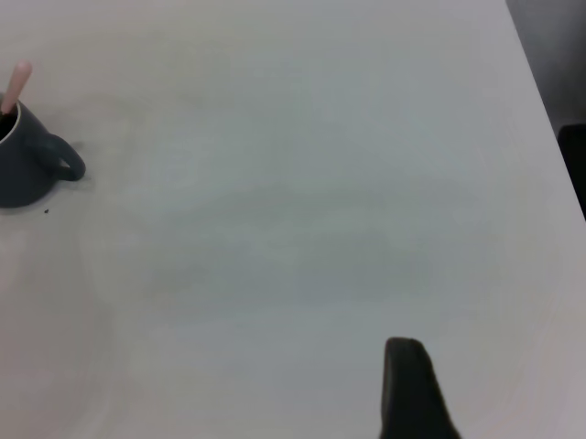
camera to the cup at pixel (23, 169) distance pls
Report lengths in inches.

20.9 inches

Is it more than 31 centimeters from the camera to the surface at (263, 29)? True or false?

true

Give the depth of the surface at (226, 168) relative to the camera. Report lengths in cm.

57.6 centimeters

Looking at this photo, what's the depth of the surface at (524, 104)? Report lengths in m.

0.612 meters

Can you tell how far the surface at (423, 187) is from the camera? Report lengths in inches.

22.1 inches

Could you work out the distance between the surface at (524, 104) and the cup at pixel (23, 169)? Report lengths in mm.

519 millimeters

